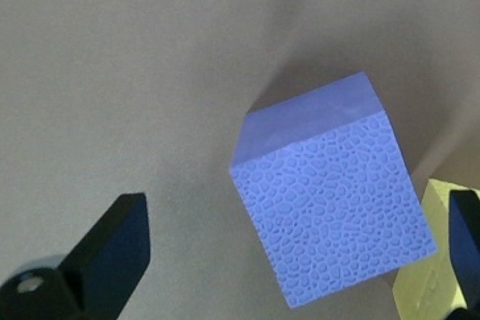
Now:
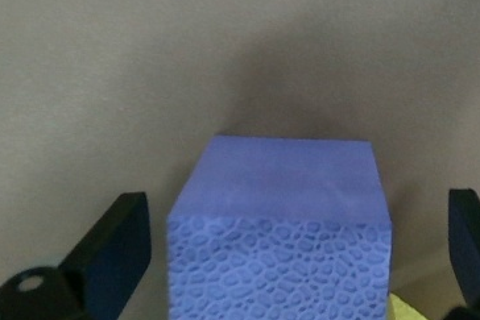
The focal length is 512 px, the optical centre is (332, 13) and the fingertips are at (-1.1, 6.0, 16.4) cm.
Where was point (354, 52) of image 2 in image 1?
[322, 8]
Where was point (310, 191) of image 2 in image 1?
[323, 116]
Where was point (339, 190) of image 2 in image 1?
[344, 107]
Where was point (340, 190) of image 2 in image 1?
[345, 106]
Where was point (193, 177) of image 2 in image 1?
[237, 143]
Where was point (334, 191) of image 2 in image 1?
[340, 109]
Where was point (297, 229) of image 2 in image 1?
[320, 141]
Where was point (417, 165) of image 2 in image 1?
[407, 72]
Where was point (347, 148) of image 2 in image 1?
[346, 81]
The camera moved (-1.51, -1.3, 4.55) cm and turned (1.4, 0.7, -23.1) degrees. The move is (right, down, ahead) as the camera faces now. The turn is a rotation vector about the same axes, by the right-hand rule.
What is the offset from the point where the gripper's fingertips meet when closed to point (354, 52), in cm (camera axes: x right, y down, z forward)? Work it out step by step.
In image 1: (322, 8)
Lens distortion: small
Without the rotation = (322, 8) rotated by (-1.4, -0.7, 23.1) degrees = (316, 15)
Disparity in x = 316 − 354 = -38 px
Pixels from centre = 316 − 332 = -16 px
Depth = (focal length × move right − pixels from centre × move ahead) / disparity = (512 × (-1.51) − (-16) × 4.55) / (-38) = (-773.12 − (-72.8)) / (-38) = -700.32 / (-38) = 18.4 cm
Right of the camera = (x − centre x) × depth / focal length = (354 − 332) × 18.4 / 512 = 0.8 cm
Down from the camera = (y − centre y) × depth / focal length = (52 − 13) × 18.4 / 512 = 1.4 cm
Offset = (right, down, depth) − fingertips = (0.8, 1.4, 18.4) − (-1.1, 6.0, 16.4) = (1.9, -4.6, 2.0) cm
Between the fingers? no
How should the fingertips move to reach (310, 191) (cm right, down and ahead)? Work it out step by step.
In image 1: (323, 116)
Lens distortion: small
Without the rotation = (323, 116) rotated by (-1.4, -0.7, 23.1) degrees = (274, 116)
Disparity in y = 116 − 191 = -75 px
Pixels from centre = 116 − 13 = 103 px
Depth = (focal length × move down − pixels from centre × move ahead) / disparity = (512 × (-1.3) − 103 × 4.55) / (-75) = (-665.6 − 468.65) / (-75) = -1134.25 / (-75) = 15.1 cm
Right of the camera = (x − centre x) × depth / focal length = (310 − 332) × 15.1 / 512 = -0.6 cm
Down from the camera = (y − centre y) × depth / focal length = (191 − 13) × 15.1 / 512 = 5.2 cm
Offset = (right, down, depth) − fingertips = (-0.6, 5.2, 15.1) − (-1.1, 6.0, 16.4) = (0.5, -0.8, -1.3) cm
Between the fingers? yes
